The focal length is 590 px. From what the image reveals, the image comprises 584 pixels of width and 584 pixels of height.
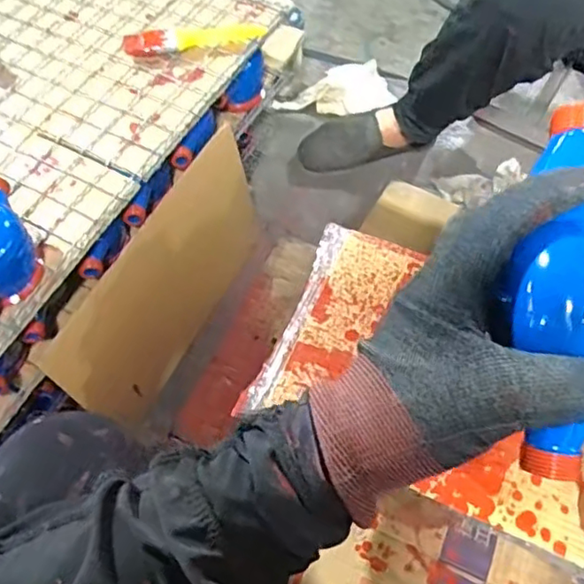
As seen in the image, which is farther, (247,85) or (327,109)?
(327,109)

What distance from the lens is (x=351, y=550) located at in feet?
2.371

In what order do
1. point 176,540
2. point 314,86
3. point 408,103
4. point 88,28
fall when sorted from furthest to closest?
point 314,86
point 408,103
point 88,28
point 176,540

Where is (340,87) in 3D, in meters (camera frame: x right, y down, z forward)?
(0.092, -0.393, 1.123)

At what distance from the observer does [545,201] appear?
0.227m

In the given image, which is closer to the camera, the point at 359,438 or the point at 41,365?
the point at 359,438

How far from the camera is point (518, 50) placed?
64.0 cm

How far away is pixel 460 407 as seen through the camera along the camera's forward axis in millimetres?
215

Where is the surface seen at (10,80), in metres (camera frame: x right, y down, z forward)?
(-0.345, -0.258, 0.717)

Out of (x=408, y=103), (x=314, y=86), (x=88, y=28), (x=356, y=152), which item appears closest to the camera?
(x=88, y=28)

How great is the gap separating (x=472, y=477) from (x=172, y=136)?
19.08 inches

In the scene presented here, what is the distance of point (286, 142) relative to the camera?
3.488 feet

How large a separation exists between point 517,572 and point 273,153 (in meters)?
0.752

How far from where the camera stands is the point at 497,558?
0.717 m

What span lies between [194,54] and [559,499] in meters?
0.643

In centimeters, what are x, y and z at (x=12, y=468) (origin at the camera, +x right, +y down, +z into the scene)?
(-14.9, 9.4, 31.3)

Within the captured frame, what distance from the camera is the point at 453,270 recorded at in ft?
0.773

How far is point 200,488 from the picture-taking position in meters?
0.237

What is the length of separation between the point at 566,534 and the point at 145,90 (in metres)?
0.653

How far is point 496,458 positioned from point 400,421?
37.8 cm

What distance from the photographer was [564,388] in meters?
0.209

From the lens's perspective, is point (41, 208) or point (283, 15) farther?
point (283, 15)
